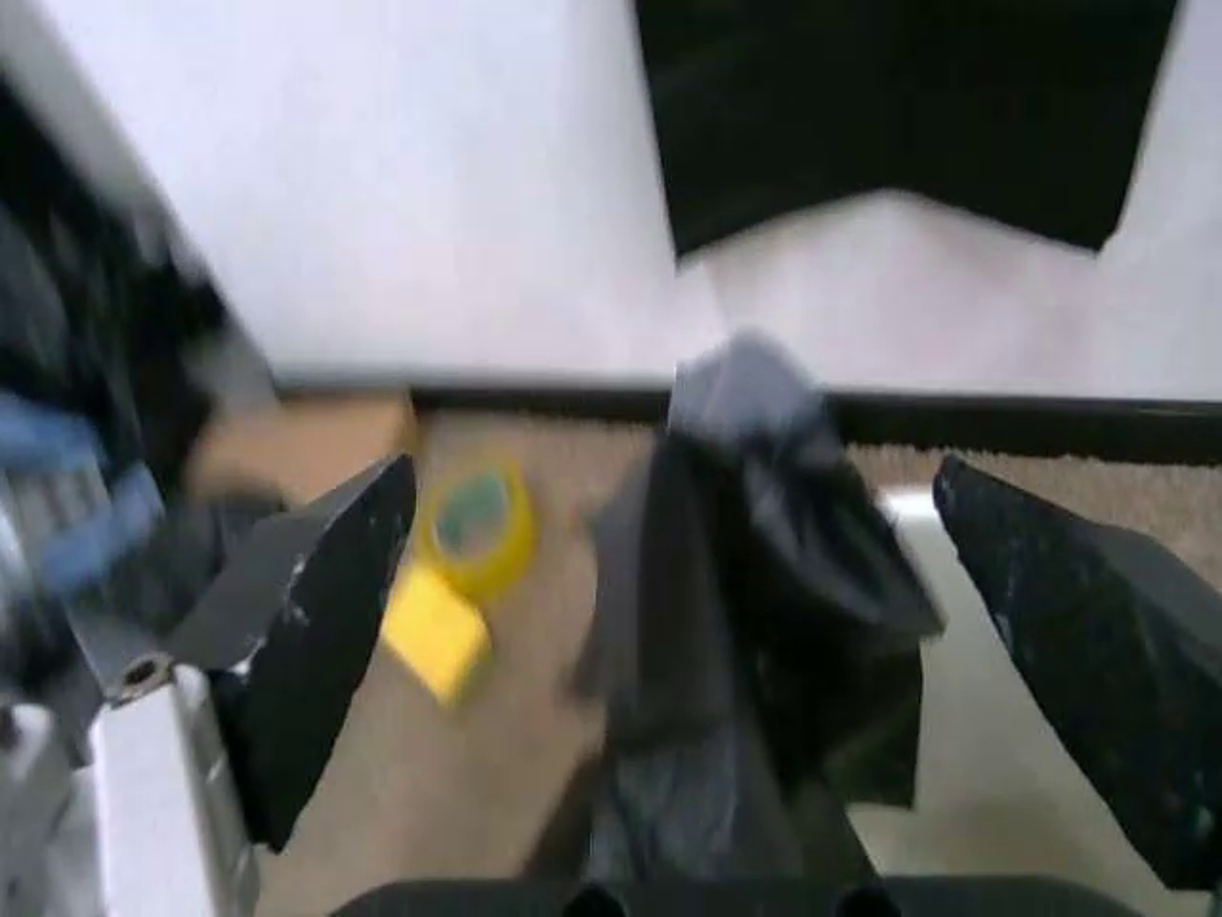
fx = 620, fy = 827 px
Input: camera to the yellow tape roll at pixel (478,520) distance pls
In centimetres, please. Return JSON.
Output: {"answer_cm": 67.9}
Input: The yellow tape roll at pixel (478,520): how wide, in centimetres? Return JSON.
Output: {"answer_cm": 11.2}
